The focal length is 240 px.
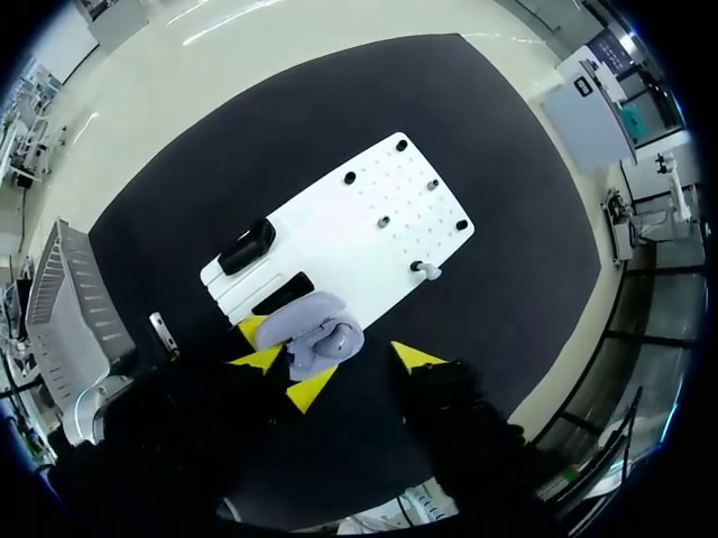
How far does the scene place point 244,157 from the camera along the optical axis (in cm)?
24.4

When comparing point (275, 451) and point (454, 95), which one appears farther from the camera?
point (454, 95)

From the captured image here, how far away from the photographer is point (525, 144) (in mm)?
304

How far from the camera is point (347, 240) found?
0.249 metres

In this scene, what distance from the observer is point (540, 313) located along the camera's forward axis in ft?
0.938

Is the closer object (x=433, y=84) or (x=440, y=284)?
(x=440, y=284)

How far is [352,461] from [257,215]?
1.108 feet

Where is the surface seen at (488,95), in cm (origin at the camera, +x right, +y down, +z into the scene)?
(26.8, -31.2, 30.2)

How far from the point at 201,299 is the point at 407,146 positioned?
0.306 m

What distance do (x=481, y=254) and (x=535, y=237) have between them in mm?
133

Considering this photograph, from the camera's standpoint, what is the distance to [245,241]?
211mm

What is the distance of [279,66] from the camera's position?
254mm

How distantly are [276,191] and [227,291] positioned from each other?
0.401 ft

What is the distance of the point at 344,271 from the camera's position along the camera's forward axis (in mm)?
246

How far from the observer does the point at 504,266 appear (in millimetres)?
278

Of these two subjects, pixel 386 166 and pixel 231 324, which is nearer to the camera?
pixel 231 324

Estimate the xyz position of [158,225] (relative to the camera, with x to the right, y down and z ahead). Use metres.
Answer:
(-0.233, -0.045, 0.227)
